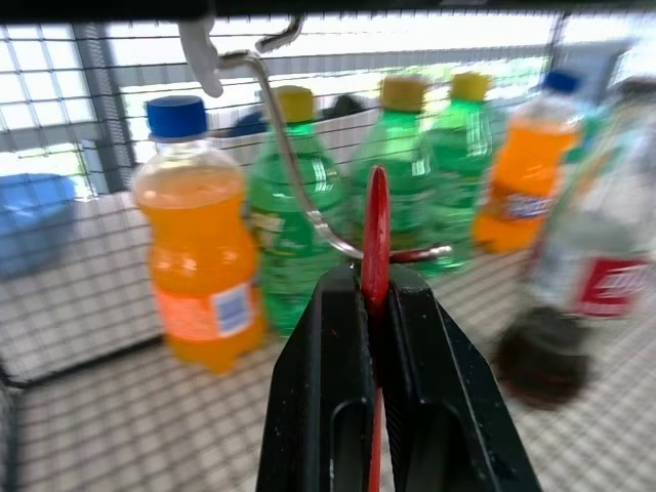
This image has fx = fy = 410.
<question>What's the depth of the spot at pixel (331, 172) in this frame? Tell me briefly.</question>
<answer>The spot at pixel (331, 172) appears at a camera distance of 23.0 cm.</answer>
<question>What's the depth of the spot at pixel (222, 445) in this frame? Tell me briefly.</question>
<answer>The spot at pixel (222, 445) appears at a camera distance of 21.6 cm.</answer>
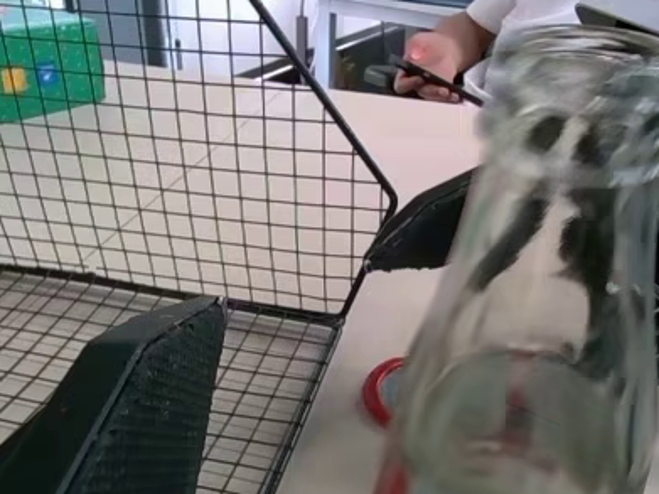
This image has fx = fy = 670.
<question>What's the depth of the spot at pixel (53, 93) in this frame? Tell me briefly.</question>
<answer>The spot at pixel (53, 93) appears at a camera distance of 55.3 cm.</answer>
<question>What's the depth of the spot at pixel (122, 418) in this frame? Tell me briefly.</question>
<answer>The spot at pixel (122, 418) appears at a camera distance of 6.7 cm.</answer>
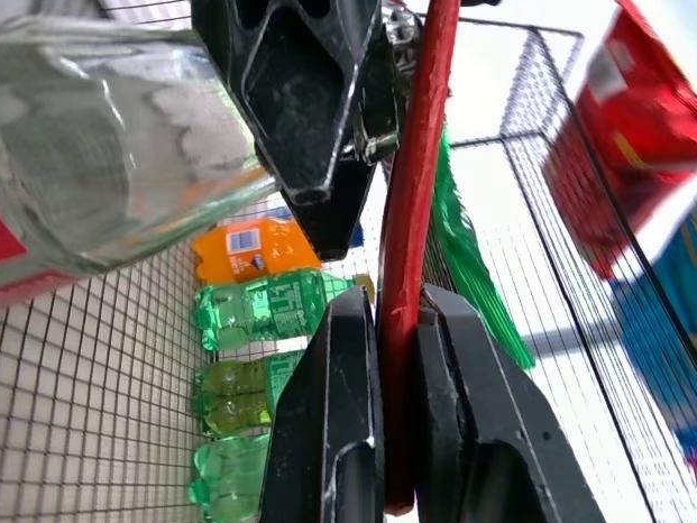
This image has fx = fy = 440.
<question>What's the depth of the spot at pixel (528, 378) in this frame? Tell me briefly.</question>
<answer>The spot at pixel (528, 378) appears at a camera distance of 6.5 cm.</answer>
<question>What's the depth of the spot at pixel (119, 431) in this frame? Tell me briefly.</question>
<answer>The spot at pixel (119, 431) appears at a camera distance of 25.9 cm.</answer>
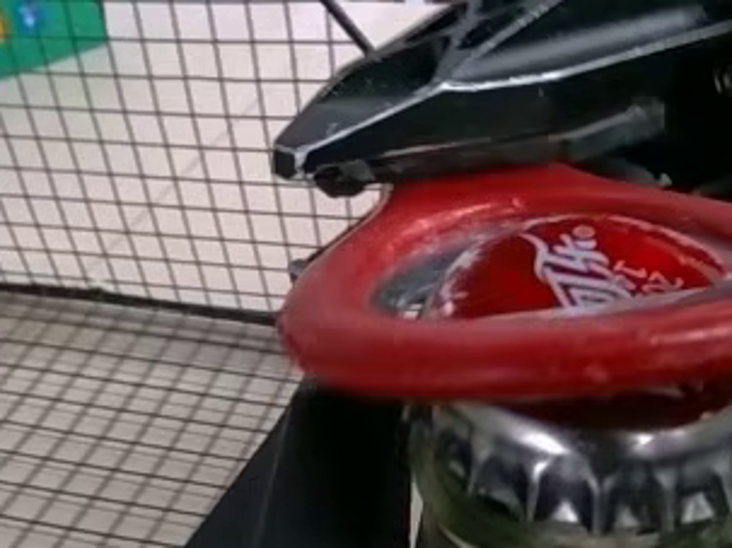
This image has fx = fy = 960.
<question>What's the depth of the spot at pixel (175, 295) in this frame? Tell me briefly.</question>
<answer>The spot at pixel (175, 295) appears at a camera distance of 39.5 cm.</answer>
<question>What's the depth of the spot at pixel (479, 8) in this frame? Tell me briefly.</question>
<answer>The spot at pixel (479, 8) appears at a camera distance of 11.4 cm.</answer>
